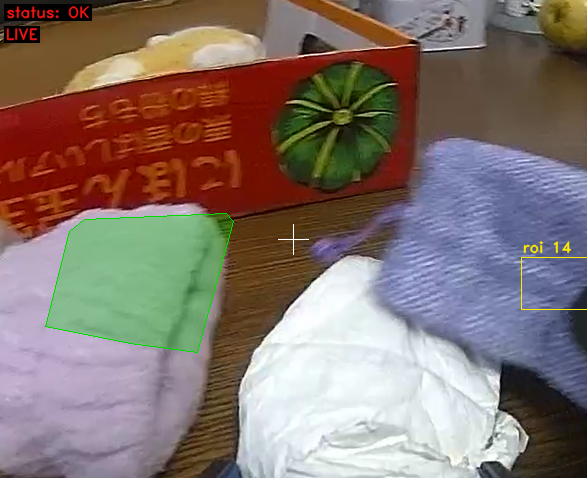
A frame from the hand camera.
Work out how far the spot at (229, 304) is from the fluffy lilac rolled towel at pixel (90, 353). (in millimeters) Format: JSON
{"result_mm": 97}

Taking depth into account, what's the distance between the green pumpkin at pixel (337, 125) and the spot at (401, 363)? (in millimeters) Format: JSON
{"result_mm": 149}

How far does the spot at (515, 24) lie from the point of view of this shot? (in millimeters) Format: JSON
{"result_mm": 654}

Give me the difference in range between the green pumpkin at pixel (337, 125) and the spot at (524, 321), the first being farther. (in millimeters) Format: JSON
{"result_mm": 120}

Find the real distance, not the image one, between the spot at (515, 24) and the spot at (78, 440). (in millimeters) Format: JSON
{"result_mm": 640}

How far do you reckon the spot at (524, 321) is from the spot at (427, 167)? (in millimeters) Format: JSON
{"result_mm": 52}

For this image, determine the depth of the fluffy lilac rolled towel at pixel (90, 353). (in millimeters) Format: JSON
{"result_mm": 149}

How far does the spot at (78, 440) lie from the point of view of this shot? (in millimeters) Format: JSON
{"result_mm": 144}

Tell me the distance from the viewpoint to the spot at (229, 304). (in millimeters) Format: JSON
{"result_mm": 243}

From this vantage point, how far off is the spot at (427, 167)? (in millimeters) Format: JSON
{"result_mm": 191}

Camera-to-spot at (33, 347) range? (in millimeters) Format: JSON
{"result_mm": 148}

